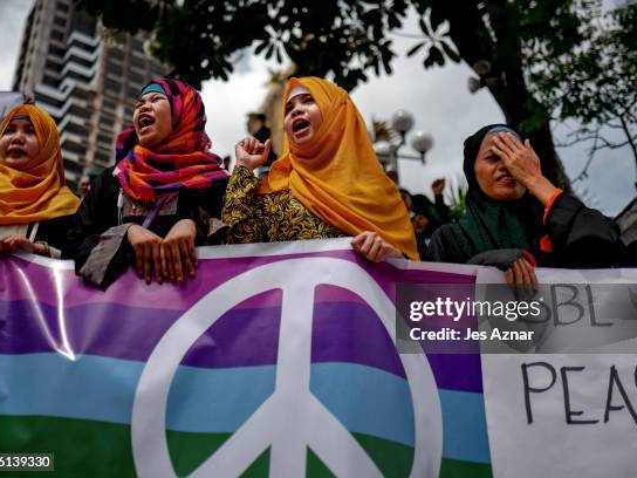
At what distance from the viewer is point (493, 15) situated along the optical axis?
4.30 m

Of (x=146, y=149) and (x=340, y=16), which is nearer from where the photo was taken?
(x=146, y=149)

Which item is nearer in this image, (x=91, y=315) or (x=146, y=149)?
(x=91, y=315)

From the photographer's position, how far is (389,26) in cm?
490

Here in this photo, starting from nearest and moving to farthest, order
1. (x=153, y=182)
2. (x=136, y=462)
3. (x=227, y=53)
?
1. (x=136, y=462)
2. (x=153, y=182)
3. (x=227, y=53)

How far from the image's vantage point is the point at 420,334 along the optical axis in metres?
1.78

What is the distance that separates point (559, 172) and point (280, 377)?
12.0ft

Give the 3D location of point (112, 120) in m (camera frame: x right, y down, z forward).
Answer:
(-23.85, -13.80, 68.98)

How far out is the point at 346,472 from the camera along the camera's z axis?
148cm

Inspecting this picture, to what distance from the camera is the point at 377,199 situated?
2.16m

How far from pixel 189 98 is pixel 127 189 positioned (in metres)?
0.49

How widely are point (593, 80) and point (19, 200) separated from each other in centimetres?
470

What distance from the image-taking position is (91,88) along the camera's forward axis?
6746 centimetres

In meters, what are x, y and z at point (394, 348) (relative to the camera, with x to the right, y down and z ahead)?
(0.22, 0.32, 1.72)

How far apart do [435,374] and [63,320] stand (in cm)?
116

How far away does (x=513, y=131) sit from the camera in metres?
2.30

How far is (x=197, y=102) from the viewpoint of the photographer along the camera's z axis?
239 cm

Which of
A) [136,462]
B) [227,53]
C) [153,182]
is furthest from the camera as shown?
[227,53]

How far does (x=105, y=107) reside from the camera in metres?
68.6

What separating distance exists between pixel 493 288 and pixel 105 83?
74.3 m

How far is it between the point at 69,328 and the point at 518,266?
1.42 metres

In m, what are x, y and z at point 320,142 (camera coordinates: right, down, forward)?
(0.01, -0.37, 2.28)

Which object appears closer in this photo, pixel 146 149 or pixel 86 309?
pixel 86 309
